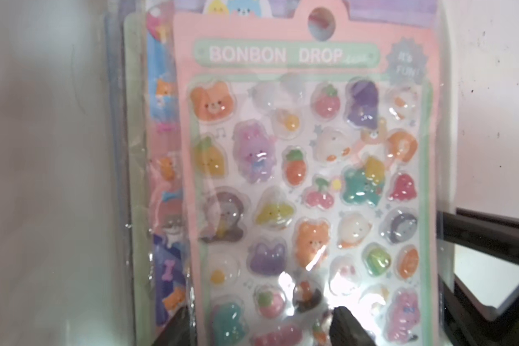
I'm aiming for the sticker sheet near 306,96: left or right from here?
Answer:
Right
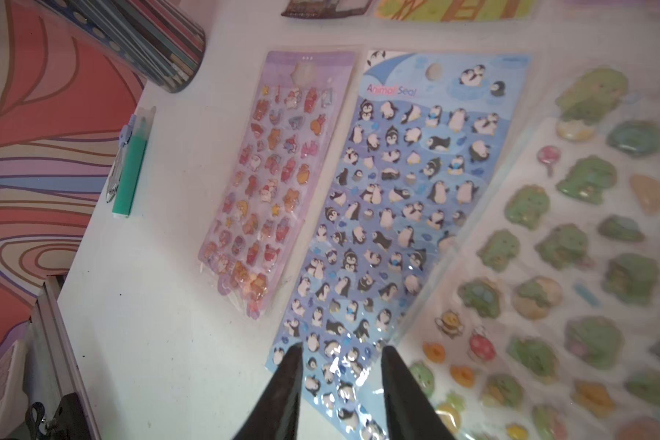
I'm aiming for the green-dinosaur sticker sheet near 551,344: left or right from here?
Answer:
Right
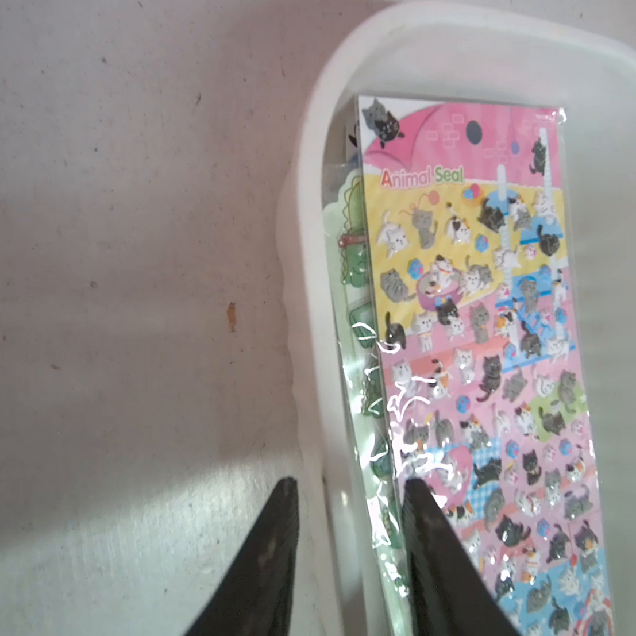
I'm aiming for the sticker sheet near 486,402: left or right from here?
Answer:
Right
